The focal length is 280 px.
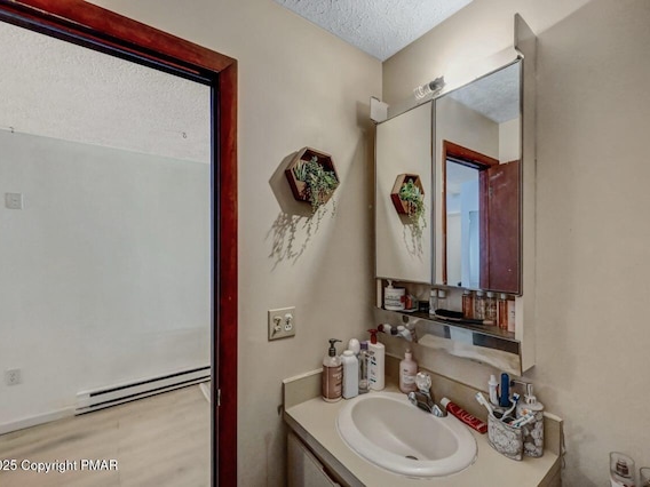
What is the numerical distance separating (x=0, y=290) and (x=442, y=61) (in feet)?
10.2

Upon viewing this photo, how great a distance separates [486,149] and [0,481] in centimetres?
292

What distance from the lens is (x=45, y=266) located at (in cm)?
224

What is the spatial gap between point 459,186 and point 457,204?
6 centimetres

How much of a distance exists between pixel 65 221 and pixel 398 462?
2.79 meters

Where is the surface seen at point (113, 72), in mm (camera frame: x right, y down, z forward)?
(-983, -803, 1387)

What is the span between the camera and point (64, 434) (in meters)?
2.04

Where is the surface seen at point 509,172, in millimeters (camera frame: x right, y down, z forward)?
(577, -222, 840)

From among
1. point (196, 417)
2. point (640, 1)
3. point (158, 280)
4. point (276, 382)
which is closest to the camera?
point (640, 1)

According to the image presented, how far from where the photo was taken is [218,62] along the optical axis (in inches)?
36.6

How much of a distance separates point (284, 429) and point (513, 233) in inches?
41.8

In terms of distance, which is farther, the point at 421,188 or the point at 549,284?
the point at 421,188

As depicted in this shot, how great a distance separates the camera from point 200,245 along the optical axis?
2.70m

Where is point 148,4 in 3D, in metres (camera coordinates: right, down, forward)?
(-0.49, -0.68, 0.83)

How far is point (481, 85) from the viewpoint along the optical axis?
91cm

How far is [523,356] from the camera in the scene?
0.79m

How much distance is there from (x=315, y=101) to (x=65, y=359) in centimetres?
268

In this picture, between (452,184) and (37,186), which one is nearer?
(452,184)

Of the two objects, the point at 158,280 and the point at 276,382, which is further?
the point at 158,280

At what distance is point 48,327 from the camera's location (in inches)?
88.3

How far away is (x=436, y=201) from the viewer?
1.06m

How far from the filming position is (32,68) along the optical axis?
1.36 metres

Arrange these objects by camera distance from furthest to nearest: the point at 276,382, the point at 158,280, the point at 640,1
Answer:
the point at 158,280
the point at 276,382
the point at 640,1
